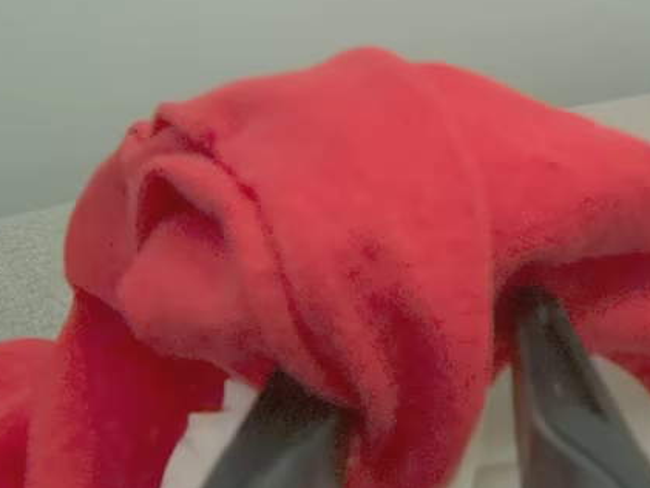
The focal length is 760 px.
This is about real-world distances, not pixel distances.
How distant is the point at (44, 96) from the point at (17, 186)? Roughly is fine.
8 centimeters
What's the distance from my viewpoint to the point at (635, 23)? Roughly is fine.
97 centimeters
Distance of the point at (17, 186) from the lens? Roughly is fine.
66 centimeters
